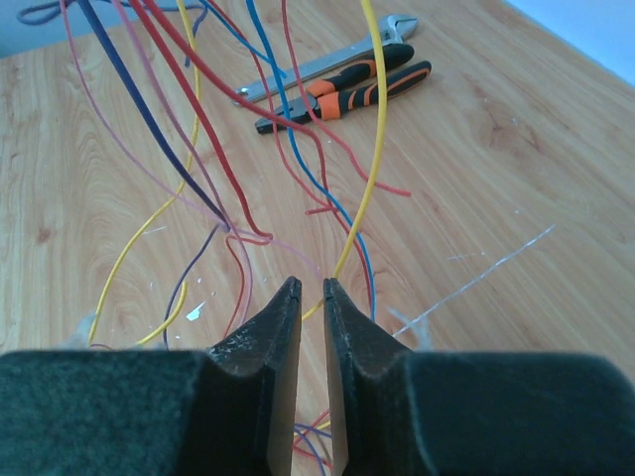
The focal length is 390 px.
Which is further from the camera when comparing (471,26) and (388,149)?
(471,26)

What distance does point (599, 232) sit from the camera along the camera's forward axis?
12.05 inches

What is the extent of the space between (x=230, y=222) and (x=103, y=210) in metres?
0.129

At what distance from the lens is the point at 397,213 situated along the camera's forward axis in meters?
0.332

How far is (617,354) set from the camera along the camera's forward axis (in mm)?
256

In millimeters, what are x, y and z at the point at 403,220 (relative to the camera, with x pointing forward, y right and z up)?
(327, 75, 13)

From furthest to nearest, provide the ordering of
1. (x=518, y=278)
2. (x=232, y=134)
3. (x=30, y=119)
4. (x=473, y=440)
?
(x=30, y=119), (x=232, y=134), (x=518, y=278), (x=473, y=440)

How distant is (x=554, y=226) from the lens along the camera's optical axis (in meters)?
0.312

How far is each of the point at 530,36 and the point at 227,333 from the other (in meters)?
0.478

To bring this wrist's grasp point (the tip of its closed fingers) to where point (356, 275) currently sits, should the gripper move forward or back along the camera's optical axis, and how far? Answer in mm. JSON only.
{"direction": "forward", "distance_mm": 154}

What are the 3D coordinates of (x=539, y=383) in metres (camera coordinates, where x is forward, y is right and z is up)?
(0.032, 0.019, -0.013)

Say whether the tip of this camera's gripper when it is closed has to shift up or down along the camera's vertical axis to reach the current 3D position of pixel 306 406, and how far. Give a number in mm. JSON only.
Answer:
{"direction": "down", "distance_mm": 93}

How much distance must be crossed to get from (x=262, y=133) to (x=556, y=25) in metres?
0.398

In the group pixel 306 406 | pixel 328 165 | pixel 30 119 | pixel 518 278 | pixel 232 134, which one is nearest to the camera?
pixel 306 406

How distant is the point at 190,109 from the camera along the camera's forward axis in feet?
1.411

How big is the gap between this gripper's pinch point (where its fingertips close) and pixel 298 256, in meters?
0.168

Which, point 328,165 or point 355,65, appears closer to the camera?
point 328,165

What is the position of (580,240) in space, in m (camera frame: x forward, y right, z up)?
(0.304, 0.212, -0.004)

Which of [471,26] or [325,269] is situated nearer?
[325,269]

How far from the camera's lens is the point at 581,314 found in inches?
10.71

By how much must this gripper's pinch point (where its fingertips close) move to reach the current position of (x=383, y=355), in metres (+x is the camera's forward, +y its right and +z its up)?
(-0.074, 0.020, -0.004)

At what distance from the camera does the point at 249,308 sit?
0.295m

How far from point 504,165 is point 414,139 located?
0.283 feet

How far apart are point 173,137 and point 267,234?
17.3 centimetres

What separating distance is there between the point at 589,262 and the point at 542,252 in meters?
0.034

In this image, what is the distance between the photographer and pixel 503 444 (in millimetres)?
29

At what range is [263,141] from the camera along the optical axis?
0.393 metres
